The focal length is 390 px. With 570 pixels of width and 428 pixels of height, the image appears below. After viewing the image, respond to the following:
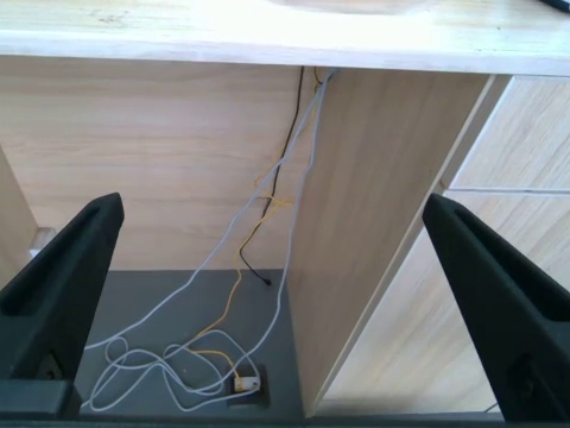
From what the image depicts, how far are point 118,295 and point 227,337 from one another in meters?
0.37

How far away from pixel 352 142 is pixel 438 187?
28.0 centimetres

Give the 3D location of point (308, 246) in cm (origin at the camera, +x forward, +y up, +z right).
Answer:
(101.4, -8.3, 5.8)

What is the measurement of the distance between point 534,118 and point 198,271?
3.560 feet

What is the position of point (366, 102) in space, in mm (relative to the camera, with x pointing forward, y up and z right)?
(648, 174, 127)

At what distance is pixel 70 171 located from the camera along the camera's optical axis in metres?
0.99

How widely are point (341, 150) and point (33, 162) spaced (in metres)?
0.76

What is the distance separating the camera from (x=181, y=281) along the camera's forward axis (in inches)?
50.15

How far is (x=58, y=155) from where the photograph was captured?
95.0 centimetres

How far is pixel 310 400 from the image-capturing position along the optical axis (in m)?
1.01

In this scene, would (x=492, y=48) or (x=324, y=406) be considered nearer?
(x=492, y=48)

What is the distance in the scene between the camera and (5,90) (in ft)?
2.69

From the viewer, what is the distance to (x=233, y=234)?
1.21 meters

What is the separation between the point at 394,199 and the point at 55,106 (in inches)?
29.99

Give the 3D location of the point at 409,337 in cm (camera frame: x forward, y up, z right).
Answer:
(68.4, -20.5, 20.5)

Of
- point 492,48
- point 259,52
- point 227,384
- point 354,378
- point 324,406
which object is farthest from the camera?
point 227,384

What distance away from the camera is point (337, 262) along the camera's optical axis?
2.536ft

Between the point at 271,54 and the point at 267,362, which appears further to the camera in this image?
the point at 267,362

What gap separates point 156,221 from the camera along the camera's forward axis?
114.2 cm

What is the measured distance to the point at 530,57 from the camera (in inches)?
13.49

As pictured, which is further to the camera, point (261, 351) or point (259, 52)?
point (261, 351)

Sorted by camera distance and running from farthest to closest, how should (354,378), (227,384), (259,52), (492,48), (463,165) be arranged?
(227,384) > (354,378) > (463,165) > (492,48) > (259,52)

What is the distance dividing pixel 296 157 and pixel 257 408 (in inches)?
26.44
